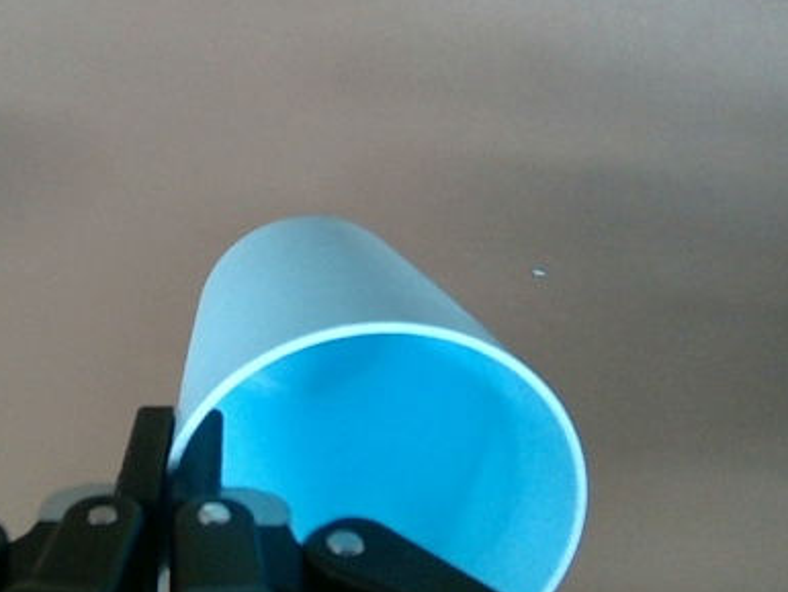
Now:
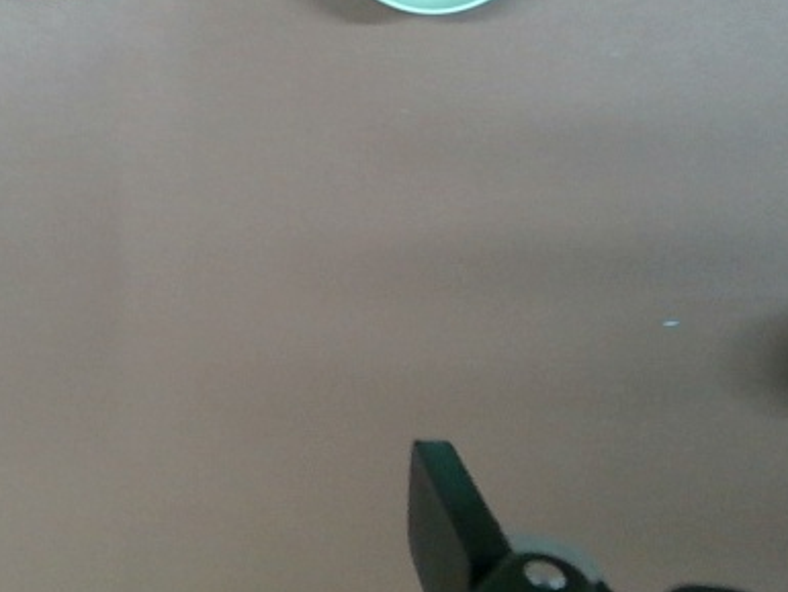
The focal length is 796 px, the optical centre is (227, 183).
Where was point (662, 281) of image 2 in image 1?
[537, 225]
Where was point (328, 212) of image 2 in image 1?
[158, 100]
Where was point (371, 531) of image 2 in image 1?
hidden
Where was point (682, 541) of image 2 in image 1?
hidden
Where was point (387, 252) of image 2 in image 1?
[225, 158]
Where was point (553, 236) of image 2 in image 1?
[422, 159]
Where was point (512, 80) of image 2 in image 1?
out of view
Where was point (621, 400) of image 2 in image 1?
hidden
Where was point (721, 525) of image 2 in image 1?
hidden
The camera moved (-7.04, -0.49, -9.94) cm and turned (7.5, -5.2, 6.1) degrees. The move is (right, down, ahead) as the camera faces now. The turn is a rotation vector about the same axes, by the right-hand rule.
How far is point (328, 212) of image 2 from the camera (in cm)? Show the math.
Same point in image 1: (158, 100)
Lens distortion: small
Without the rotation = (158, 100) rotated by (-7.5, 5.2, -6.1) degrees = (228, 208)
Parallax in x = 228 - 328 = -100 px
Pixels from centre = 228 - 227 = 1 px
Depth = (focal length * move right - pixels from centre * move ahead) / parallax = (796 * (-7.04) - 1 * (-9.94)) / (-100) = (-5603.84 - (-9.94)) / (-100) = -5593.9 / (-100) = 55.9 cm
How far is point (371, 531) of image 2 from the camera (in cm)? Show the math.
Same point in image 1: hidden, so can't triangulate
Depth: about 59.0 cm
